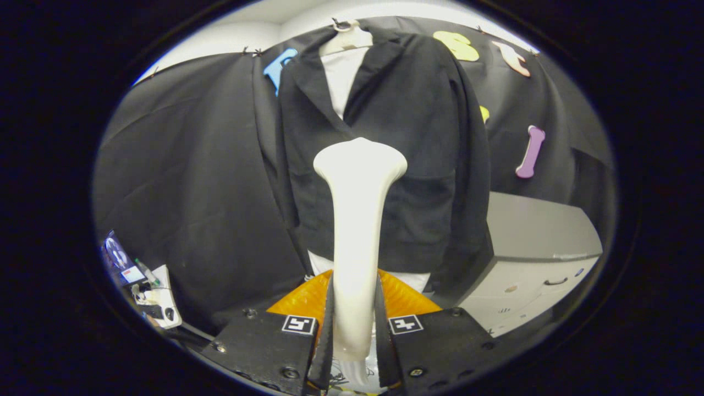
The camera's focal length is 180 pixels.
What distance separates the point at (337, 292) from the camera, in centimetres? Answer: Roughly 10.9 centimetres from the viewpoint.
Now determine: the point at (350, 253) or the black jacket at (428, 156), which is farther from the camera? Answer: That would be the black jacket at (428, 156).
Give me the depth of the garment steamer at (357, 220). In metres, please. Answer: Somewhere near 0.131 metres.
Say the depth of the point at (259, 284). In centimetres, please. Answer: Close to 102.8 centimetres.
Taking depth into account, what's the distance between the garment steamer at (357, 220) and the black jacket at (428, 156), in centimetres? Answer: Straight line: 20.4 centimetres.
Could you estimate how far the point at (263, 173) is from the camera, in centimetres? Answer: Roughly 93.8 centimetres.
